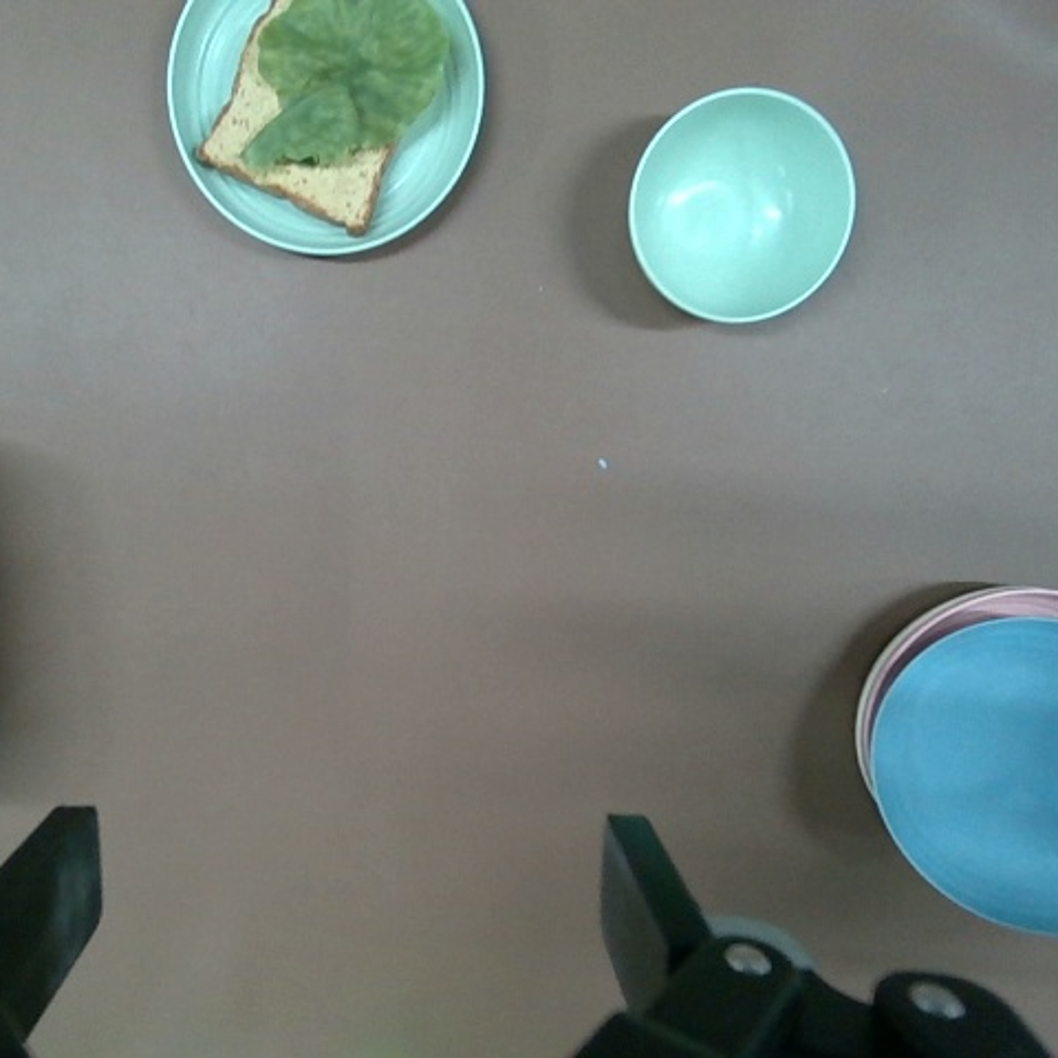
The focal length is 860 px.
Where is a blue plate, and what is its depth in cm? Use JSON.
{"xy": [988, 728], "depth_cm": 60.0}
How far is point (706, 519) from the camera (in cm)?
59.1
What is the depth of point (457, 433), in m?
0.585
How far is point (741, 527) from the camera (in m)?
0.591
